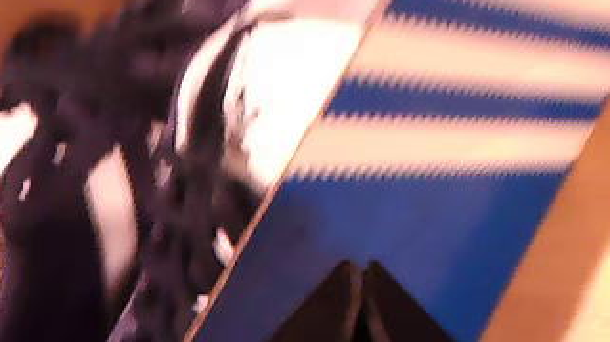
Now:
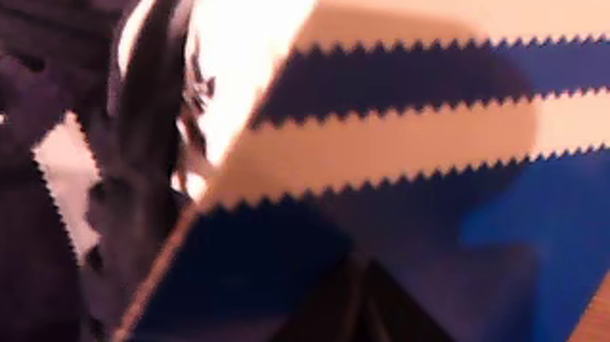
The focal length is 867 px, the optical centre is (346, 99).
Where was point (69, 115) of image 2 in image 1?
[116, 146]
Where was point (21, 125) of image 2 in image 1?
[79, 153]
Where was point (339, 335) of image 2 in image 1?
on the gripper
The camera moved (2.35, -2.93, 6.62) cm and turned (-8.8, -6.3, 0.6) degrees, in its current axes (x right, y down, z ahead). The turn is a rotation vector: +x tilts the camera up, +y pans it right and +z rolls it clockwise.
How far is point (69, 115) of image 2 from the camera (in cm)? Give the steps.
Same point in image 1: (116, 146)
Lens distortion: small
Corrected for the turn = (116, 146) rotated by (8.8, 6.3, -0.6) degrees = (215, 15)
Shift in x = 215 − 69 = 146 px
Pixels from centre = 215 − 346 = -131 px
Depth = (focal length × move right − pixels from centre × move ahead) ÷ shift = (867 × 2.35 − (-131) × 6.62) ÷ 146 = (2037.45 − (-867.22)) ÷ 146 = 2904.67 ÷ 146 = 19.9 cm
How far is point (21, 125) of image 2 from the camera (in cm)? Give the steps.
Same point in image 1: (79, 153)
Lens distortion: small
Corrected for the turn = (79, 153) rotated by (8.8, 6.3, -0.6) degrees = (180, 22)
Shift in x = 180 − 21 = 159 px
Pixels from centre = 180 − 346 = -166 px
Depth = (focal length × move right − pixels from centre × move ahead) ÷ shift = (867 × 2.35 − (-166) × 6.62) ÷ 159 = (2037.45 − (-1098.92)) ÷ 159 = 3136.37 ÷ 159 = 19.7 cm
